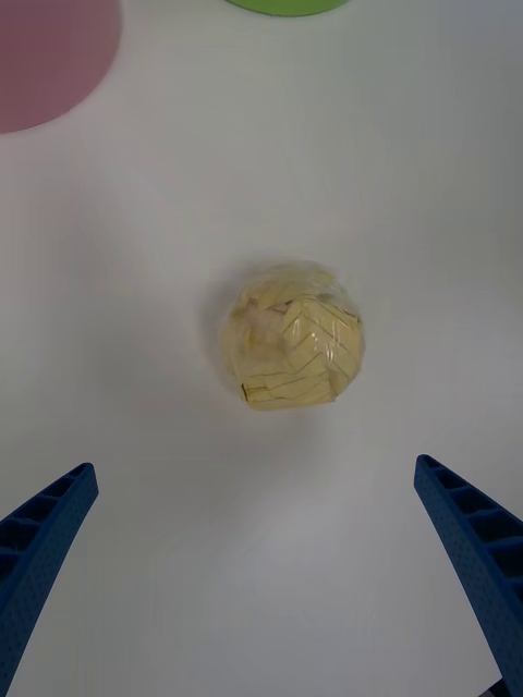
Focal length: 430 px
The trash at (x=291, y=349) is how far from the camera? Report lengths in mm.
It's about 166 mm away.
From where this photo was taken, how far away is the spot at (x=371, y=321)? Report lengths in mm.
About 233 mm.
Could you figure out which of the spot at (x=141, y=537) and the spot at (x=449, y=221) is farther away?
It's the spot at (x=449, y=221).
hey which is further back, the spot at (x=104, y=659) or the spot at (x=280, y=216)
The spot at (x=280, y=216).
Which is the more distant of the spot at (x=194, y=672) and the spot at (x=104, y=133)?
The spot at (x=104, y=133) is more distant.
